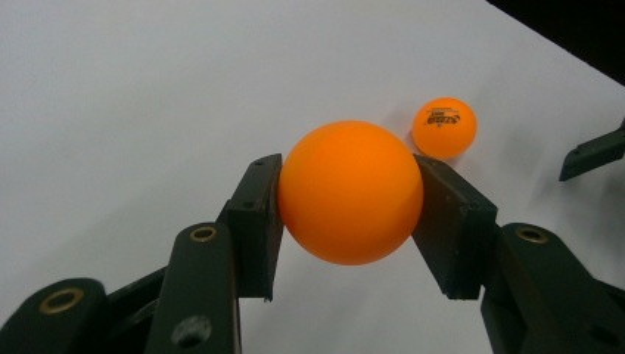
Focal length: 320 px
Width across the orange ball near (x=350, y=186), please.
0.040 m
